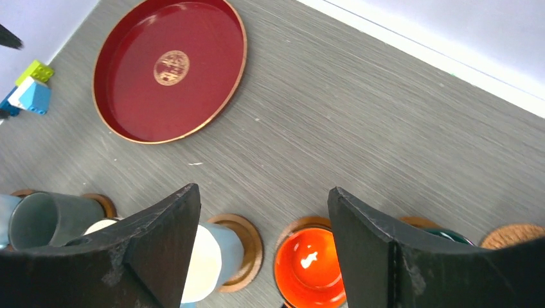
**Question:** Is the coaster located at (248, 248) nearer the camera than the surface at (187, 103), or is it the reverse? Reply in plain English.
**Answer:** The nearer one is the coaster located at (248, 248).

**Question:** Say whether the surface at (301, 279) is located less than 690 mm from the camera that shot this.
**Answer:** Yes.

**Question:** What is the depth value of the surface at (459, 191), in mm? Reply in plain English.
**Answer:** Around 357 mm.

**Question:** Depth of the surface at (242, 290) from the viewer, in mm? Reply in plain English.
**Answer:** 393 mm or so.

**Question:** Report the depth value at the surface at (421, 18). Use mm. Reply in plain English.
**Answer:** About 387 mm.

**Question:** how far away is the surface at (459, 191) from the coaster located at (248, 248)
Use mm. Reply in plain English.
**Answer:** About 291 mm.

**Question:** Give the 3D distance separating the surface at (187, 103) and the surface at (71, 208). Use mm. Reply in plain English.
**Answer:** I get 238 mm.

**Question:** Give the 3D distance separating the surface at (421, 18) and the surface at (205, 202). Use mm. Reply in plain English.
**Answer:** Roughly 414 mm in a straight line.

